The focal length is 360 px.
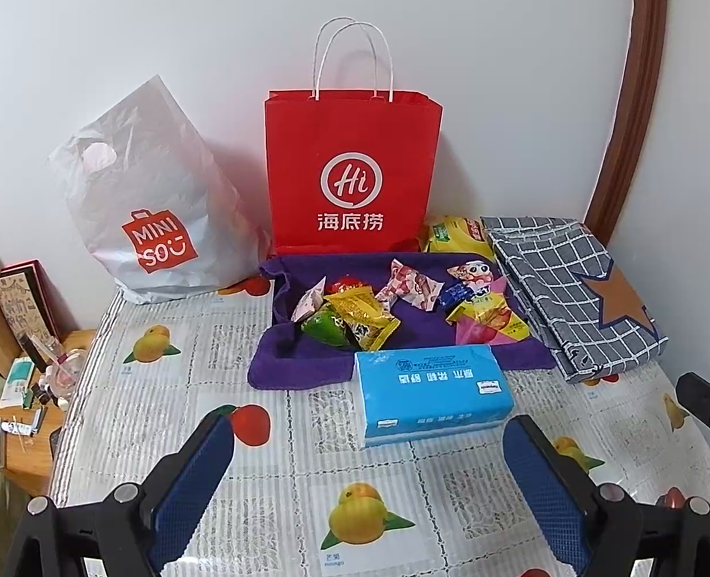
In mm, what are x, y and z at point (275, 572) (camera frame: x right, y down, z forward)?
(-72, 240, 228)

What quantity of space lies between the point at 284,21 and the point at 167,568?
2.240 ft

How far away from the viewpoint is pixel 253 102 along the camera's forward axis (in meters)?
0.486

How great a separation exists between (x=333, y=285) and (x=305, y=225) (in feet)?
0.337

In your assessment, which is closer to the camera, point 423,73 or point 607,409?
point 607,409

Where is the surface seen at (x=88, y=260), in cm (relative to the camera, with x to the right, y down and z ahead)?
(-55.7, -7.1, 59.0)

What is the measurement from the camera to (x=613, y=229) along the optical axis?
2.157 feet

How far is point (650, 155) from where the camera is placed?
20.12 inches

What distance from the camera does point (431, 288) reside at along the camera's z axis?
0.517 meters

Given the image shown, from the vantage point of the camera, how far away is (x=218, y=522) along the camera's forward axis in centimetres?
26.1

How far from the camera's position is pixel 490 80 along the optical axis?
510mm

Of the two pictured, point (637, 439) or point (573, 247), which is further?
point (573, 247)

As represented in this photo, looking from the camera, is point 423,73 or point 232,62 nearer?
point 232,62

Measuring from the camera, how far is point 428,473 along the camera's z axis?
316 millimetres

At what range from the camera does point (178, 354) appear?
41.8 centimetres

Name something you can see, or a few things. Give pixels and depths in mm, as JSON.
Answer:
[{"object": "soft purple cloth", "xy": [282, 358], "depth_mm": 388}]

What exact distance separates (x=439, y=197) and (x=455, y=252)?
0.133 metres
